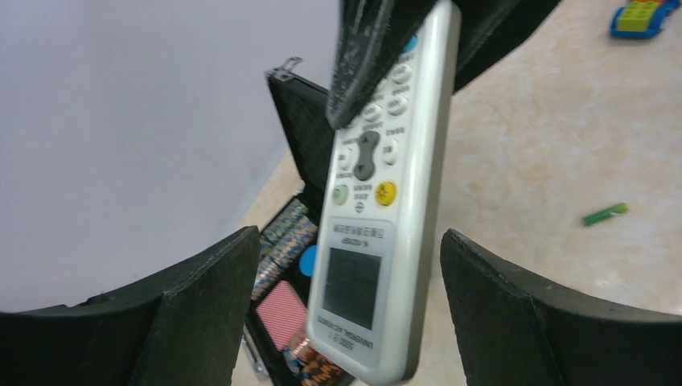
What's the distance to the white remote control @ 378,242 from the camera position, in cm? 10.9 centimetres
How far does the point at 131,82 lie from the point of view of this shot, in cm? 55.2 centimetres
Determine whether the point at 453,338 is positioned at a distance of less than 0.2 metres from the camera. nope
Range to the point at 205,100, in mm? 641 millimetres
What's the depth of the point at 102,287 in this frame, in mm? 590 millimetres
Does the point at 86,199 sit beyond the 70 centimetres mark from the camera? nope
